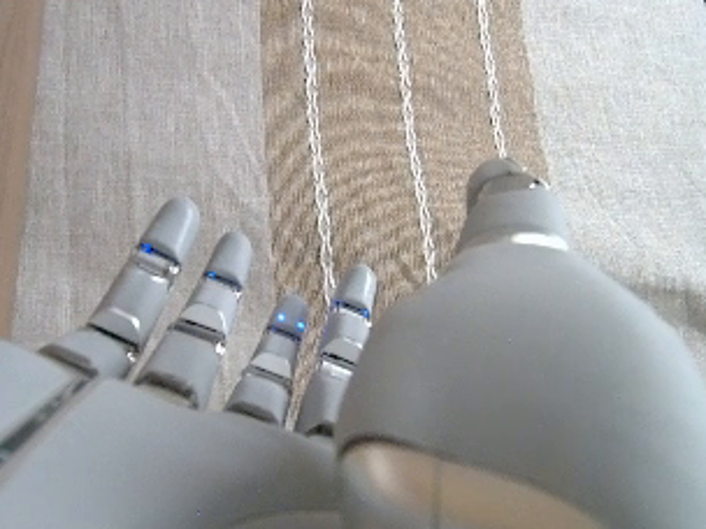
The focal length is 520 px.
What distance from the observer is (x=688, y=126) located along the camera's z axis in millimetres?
680

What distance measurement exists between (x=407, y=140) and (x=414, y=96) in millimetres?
53

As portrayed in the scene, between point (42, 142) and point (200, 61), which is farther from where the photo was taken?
point (200, 61)

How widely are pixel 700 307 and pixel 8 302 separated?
70.3 cm

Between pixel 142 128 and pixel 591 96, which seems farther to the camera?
pixel 591 96

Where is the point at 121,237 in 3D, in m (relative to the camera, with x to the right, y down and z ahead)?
(-0.219, -0.023, 0.475)

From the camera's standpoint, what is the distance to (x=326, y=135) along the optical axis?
55.2cm

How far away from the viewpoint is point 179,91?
52.8cm

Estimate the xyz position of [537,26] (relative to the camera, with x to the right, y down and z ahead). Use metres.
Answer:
(0.224, -0.269, 0.662)

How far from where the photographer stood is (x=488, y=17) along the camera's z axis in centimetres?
64.8

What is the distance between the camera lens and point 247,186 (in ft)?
1.693

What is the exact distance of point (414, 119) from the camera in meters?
0.584

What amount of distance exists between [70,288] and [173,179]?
0.134m

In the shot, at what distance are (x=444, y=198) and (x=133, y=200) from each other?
318mm

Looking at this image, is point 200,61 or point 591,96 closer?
point 200,61

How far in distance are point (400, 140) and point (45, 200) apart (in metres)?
0.360

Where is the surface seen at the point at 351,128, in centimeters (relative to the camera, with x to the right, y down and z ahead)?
(-0.3, -13.4, 56.1)

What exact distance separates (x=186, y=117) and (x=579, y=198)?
43.9 centimetres

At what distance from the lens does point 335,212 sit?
0.530 meters

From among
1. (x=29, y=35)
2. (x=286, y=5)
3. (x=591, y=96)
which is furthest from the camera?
(x=591, y=96)

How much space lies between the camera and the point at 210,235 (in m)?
0.493

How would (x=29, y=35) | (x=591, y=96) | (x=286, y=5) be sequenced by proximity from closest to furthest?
(x=29, y=35) < (x=286, y=5) < (x=591, y=96)

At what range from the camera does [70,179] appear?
1.573 feet
